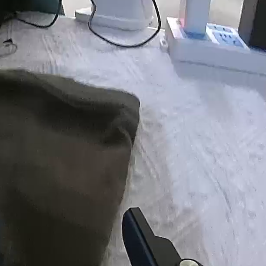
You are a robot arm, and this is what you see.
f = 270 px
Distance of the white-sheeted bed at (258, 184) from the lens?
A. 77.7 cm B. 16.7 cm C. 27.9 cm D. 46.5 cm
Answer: B.
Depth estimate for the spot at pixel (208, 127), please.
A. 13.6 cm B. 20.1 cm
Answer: B.
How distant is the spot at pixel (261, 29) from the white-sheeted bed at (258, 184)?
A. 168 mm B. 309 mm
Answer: A.
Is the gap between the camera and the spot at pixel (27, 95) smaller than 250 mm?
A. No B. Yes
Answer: B.
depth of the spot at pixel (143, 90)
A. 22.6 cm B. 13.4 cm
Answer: A.
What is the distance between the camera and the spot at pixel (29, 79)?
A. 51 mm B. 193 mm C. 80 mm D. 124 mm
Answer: B.
